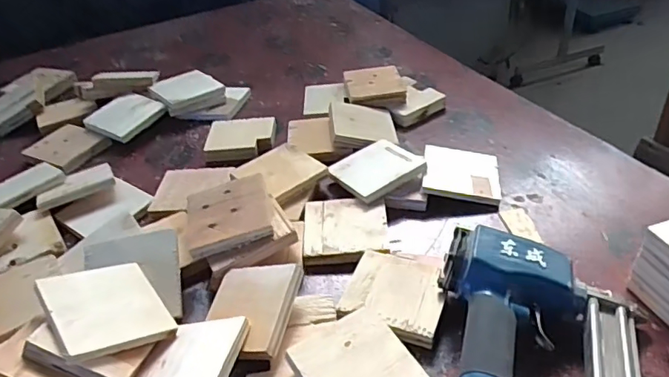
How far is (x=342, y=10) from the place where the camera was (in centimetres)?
113.1

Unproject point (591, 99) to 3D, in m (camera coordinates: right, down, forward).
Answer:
(1.043, -0.360, 2.189)

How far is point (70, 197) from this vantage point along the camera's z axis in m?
0.656

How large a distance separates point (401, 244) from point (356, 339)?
0.513 feet

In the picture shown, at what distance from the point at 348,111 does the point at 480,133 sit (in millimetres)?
183

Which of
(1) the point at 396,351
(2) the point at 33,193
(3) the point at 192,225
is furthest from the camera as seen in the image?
(2) the point at 33,193

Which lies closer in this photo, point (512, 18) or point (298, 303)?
point (298, 303)

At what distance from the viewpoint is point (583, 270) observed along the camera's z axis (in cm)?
53.3

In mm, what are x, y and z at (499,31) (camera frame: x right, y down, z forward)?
(641, -610, 2097)

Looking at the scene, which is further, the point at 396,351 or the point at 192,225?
the point at 192,225

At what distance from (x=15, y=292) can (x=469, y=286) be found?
43.8 cm

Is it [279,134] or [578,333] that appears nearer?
[578,333]

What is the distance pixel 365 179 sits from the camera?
627 millimetres

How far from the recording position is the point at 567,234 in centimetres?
57.5

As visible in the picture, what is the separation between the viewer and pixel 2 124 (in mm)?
832

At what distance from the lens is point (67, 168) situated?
725mm

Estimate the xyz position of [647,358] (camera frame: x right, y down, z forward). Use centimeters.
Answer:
(25.7, 14.0, 44.4)

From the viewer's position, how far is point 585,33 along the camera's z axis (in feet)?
7.876

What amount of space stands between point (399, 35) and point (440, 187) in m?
0.491

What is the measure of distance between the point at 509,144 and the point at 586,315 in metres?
0.306

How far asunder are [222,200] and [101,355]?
192 mm

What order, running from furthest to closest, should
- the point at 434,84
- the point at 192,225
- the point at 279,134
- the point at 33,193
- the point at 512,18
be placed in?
the point at 512,18
the point at 434,84
the point at 279,134
the point at 33,193
the point at 192,225

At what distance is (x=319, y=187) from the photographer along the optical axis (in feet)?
2.177
